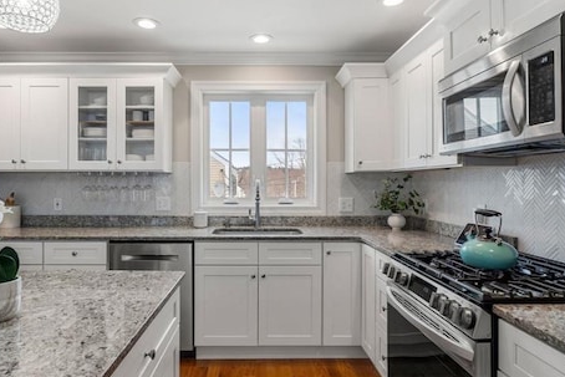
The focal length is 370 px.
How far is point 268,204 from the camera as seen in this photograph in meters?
3.44

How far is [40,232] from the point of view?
2.89 metres

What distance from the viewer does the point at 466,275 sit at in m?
1.57

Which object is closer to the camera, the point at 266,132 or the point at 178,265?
the point at 178,265

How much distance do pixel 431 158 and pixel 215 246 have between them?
1606mm

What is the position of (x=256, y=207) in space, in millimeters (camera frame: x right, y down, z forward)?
(-224, 158, 3182)

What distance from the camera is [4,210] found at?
0.98m

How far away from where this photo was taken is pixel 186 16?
2571 mm

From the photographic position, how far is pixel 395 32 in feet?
9.61

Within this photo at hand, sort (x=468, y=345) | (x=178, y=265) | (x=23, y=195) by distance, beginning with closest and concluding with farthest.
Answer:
(x=468, y=345), (x=178, y=265), (x=23, y=195)

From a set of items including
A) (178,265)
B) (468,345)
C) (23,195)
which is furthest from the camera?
(23,195)

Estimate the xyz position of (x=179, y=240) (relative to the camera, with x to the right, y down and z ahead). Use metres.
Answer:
(-0.77, 0.39, 2.74)

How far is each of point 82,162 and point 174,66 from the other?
112 centimetres

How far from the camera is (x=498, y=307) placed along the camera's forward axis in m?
1.28

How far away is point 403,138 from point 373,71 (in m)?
0.65

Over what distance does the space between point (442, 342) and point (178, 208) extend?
8.06 feet

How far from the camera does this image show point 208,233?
2.91 meters

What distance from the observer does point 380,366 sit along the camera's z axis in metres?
2.42

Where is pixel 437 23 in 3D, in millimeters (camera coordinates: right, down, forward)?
(872, -938, 2153)

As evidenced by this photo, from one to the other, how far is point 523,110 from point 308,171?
2.15 meters

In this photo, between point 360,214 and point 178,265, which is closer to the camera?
point 178,265

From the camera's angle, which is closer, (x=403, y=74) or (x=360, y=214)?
(x=403, y=74)

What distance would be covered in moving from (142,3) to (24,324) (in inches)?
82.4
